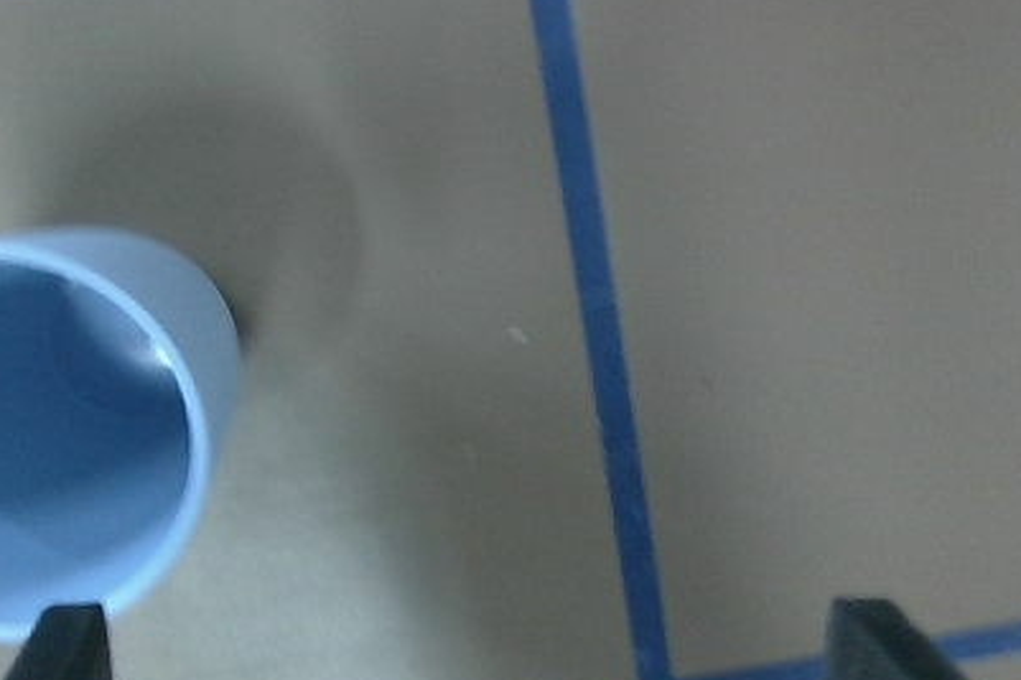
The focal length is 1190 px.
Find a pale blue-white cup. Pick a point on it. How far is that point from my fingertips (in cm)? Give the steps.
Where the fingertips would meet: pixel (465, 636), depth: about 15.9 cm
Pale blue-white cup: pixel (6, 408), depth: about 29.8 cm
Forward = object depth - fingertip depth = 29.8 - 15.9 = 13.9 cm
Right of the fingertips: about -10.5 cm
Down from the fingertips: about -2.3 cm
Straight-line distance = sqrt(forward^2 + right^2 + down^2) = sqrt(13.9^2 + (-10.5)^2 + (-2.3)^2) = 17.6 cm
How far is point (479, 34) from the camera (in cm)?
30.2
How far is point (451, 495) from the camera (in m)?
0.329
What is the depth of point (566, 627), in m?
0.336
